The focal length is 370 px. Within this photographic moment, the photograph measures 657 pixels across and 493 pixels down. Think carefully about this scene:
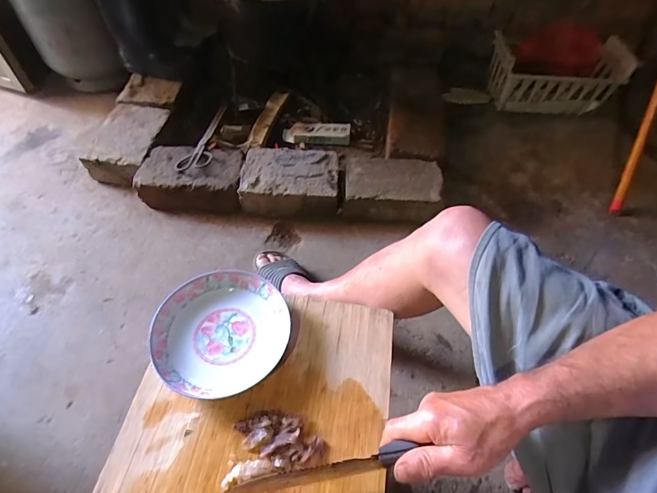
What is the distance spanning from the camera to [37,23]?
1257 mm

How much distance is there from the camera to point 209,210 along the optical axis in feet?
3.44

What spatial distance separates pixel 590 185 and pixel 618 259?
30.5 cm

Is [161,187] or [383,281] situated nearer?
[383,281]

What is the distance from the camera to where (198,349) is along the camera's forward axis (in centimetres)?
48.9

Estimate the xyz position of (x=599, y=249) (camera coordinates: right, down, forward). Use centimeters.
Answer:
(77.0, 0.8, 105.3)

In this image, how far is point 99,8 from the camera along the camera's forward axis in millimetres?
1212

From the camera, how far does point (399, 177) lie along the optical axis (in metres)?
1.06

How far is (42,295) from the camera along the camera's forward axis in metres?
0.87

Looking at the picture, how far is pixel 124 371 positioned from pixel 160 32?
4.073 feet

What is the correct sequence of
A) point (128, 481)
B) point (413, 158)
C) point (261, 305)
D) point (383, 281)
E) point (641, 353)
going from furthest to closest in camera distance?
point (413, 158)
point (383, 281)
point (261, 305)
point (128, 481)
point (641, 353)

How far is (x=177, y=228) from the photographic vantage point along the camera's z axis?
101.2 centimetres

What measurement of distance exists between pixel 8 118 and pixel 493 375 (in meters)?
1.71

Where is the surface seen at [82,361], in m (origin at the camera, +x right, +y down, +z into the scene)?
(-0.516, 0.240, 0.777)

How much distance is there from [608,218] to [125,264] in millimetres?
1375

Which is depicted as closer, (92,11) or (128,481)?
(128,481)

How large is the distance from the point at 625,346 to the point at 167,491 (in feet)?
1.57

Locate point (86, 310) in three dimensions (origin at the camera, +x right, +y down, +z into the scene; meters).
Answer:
(-0.556, 0.146, 0.850)

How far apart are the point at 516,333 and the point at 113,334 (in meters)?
0.80

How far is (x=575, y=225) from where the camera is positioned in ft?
3.66

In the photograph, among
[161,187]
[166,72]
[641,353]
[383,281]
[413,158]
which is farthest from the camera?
[166,72]

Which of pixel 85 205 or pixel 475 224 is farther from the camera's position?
pixel 85 205

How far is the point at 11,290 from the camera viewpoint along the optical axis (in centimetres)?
87.8
